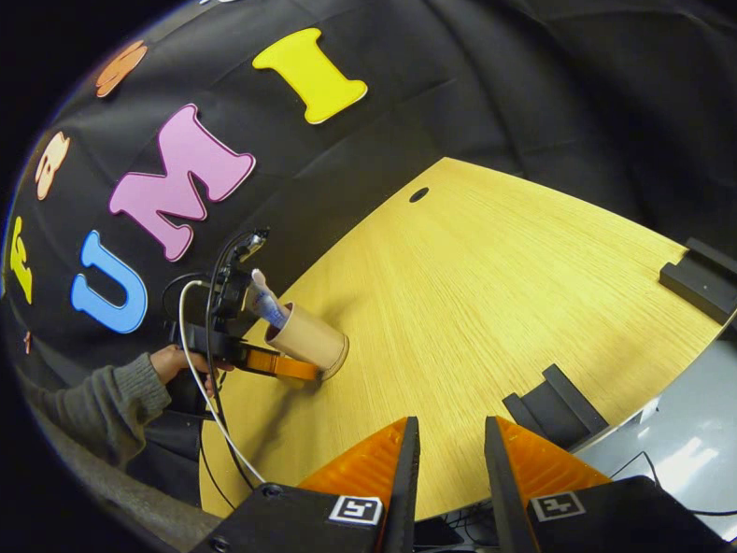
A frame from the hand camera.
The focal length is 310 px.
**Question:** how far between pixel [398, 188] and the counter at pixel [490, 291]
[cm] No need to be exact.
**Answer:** 57 centimeters

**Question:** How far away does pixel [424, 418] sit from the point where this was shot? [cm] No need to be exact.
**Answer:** 25 centimeters

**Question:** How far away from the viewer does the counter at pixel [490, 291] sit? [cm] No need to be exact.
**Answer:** 30 centimeters

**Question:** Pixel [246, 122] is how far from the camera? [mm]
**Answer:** 581 millimeters

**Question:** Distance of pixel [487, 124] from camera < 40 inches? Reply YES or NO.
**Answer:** YES

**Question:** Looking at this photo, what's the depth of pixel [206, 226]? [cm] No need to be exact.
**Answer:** 71 centimeters

